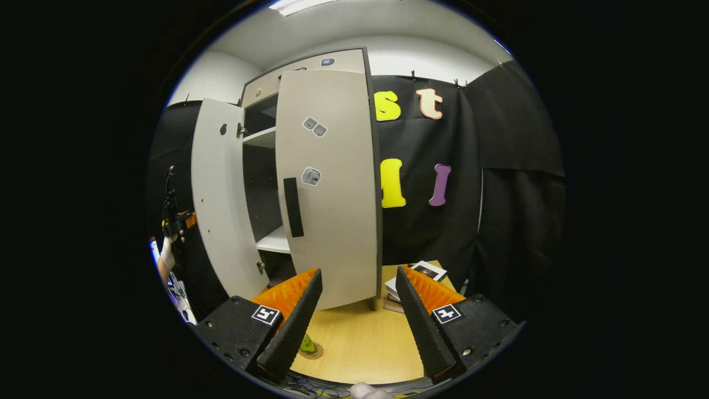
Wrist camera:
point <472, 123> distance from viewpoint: 69.1 cm
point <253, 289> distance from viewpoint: 51.9 cm
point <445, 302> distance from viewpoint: 8.0 cm
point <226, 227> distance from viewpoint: 42.9 cm
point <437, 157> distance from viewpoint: 82.7 cm
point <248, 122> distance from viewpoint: 46.0 cm
